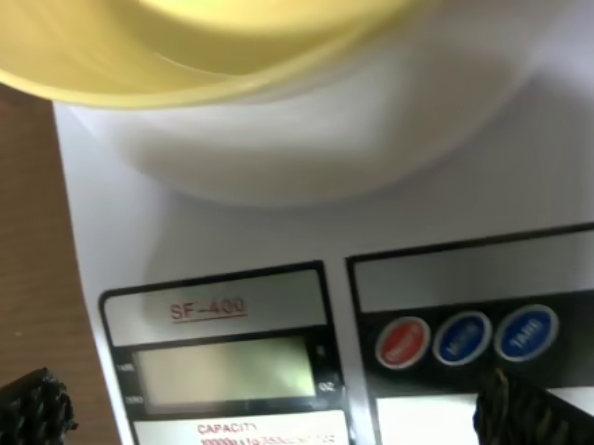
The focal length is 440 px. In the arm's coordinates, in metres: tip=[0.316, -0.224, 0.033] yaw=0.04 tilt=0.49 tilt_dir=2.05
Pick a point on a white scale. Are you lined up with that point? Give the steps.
White scale: at (303, 323)
Spot straight below the gripper: (289, 367)
Offset right in the image ~ 0.004 m
Offset up in the image ~ 0.012 m
Image right, in the arm's axes = (cos(yaw), sin(yaw)) = (cos(0.04), sin(0.04)) = (0.999, 0.040)
Image up, in the arm's axes = (-sin(yaw), cos(yaw)) = (-0.040, 0.999)
Move = offset right * image right + offset up * image up = 0.004 * (0.999, 0.040) + 0.012 * (-0.040, 0.999) = (0.004, 0.012) m
Target = tip + move = (0.316, -0.224) + (0.004, 0.012) = (0.320, -0.212) m
Distance to move = sqrt(0.004**2 + 0.012**2) = 0.013 m
Lined up (within 0.02 m)? 0.013 < 0.02, so yes
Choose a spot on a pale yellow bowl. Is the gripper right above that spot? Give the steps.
Pale yellow bowl: at (102, 53)
Spot straight below the gripper: (289, 367)
Offset right in the image ~ -0.031 m
Offset up in the image ~ 0.070 m
Image right, in the arm's axes = (cos(yaw), sin(yaw)) = (cos(0.04), sin(0.04)) = (0.999, 0.040)
Image up, in the arm's axes = (-sin(yaw), cos(yaw)) = (-0.040, 0.999)
Move = offset right * image right + offset up * image up = -0.031 * (0.999, 0.040) + 0.070 * (-0.040, 0.999) = (-0.034, 0.069) m
Target = tip + move = (0.316, -0.224) + (-0.034, 0.069) = (0.282, -0.155) m
Distance to move = sqrt((-0.034)**2 + 0.069**2) = 0.077 m
Lined up (within 0.02 m)? 0.077 >= 0.02, so no
